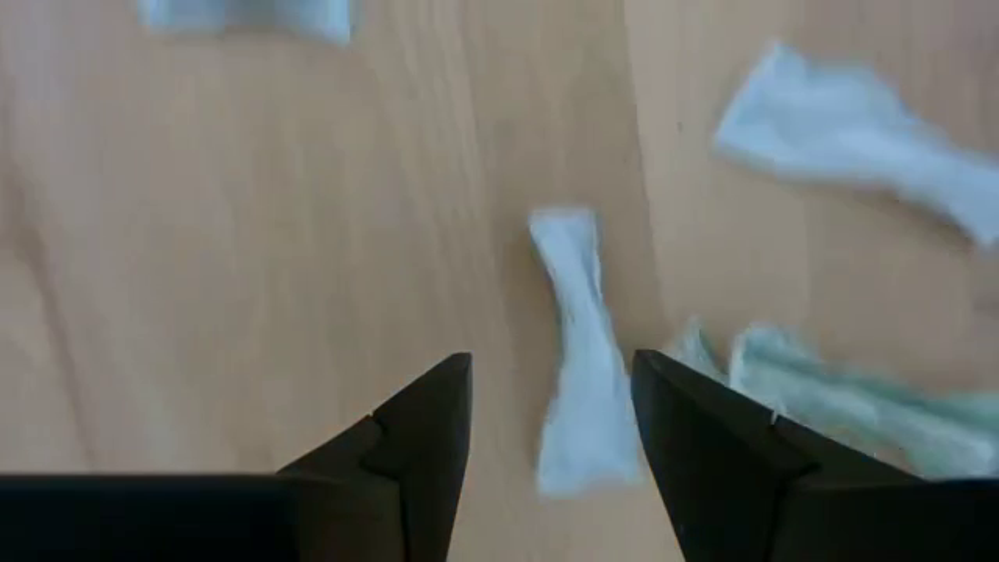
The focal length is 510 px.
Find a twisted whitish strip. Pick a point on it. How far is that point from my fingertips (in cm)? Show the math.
Where the fingertips would meet: at (551, 369), depth ~ 10.9 cm
Twisted whitish strip: at (581, 347), depth ~ 15.3 cm
Forward = object depth - fingertip depth = 15.3 - 10.9 = 4.4 cm
Right of the fingertips ~ 1.3 cm
Down from the fingertips ~ 0.1 cm
Straight-line distance = sqrt(forward**2 + right**2 + down**2) = sqrt(4.4**2 + 1.3**2 + 0.1**2) = 4.6 cm
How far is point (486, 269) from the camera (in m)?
0.151
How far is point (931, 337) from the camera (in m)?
0.152
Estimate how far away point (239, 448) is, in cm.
15.8
